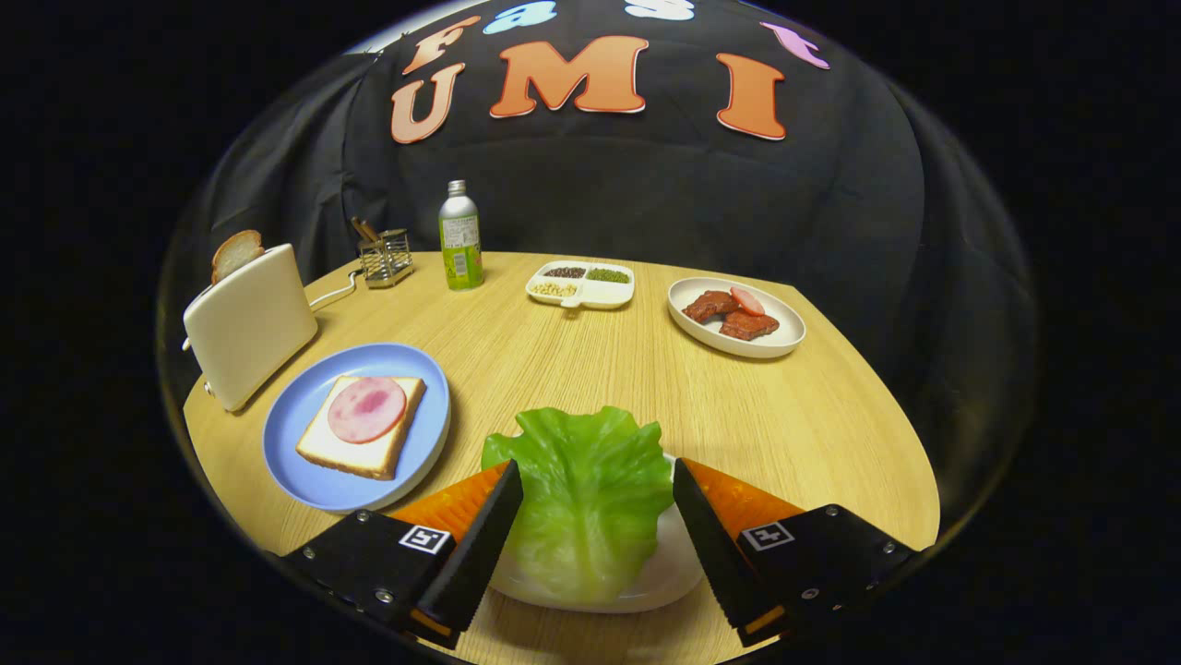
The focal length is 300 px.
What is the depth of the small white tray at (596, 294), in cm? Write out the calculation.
True size ~ 16.0 cm
Opposite edges: (527, 283), (634, 286)
Size in pixels = sqrt((634 - 527)**2 + (286 - 283)**2) = 107 px
Distance = focal length * true size / size in pixels = 300 * 16.0 / 107 = 44.9 cm
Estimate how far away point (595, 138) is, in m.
0.485
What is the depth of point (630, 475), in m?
0.150
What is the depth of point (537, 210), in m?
0.619
